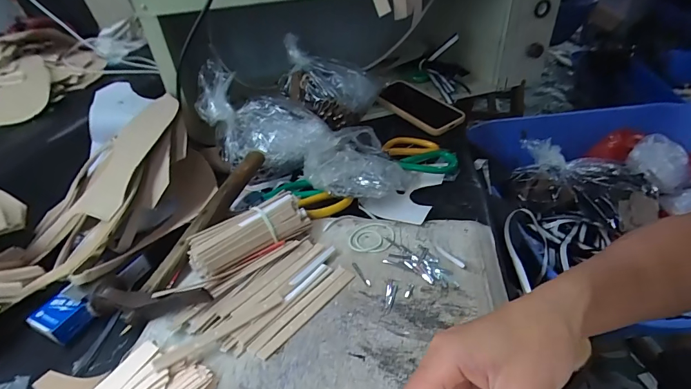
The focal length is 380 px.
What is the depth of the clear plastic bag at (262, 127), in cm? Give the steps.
Edge pixels: (199, 70), (325, 135)
True size ≈ 19.1 cm
Apparent size = √((325 - 199)² + (135 - 70)²) = 142 px
Distance = focal length × true size / apparent size = 380 × 19.1 / 142 = 51.1 cm
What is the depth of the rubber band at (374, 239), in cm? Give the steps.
Edge pixels: (348, 237), (395, 237)
True size ≈ 4.9 cm
Apparent size = 395 - 348 = 47 px
Distance = focal length × true size / apparent size = 380 × 4.9 / 47 = 39.6 cm
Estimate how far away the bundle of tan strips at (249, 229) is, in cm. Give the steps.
Edge pixels: (191, 268), (304, 210)
True size ≈ 12.7 cm
Apparent size = √((304 - 191)² + (268 - 210)²) = 127 px
Distance = focal length × true size / apparent size = 380 × 12.7 / 127 = 38.0 cm
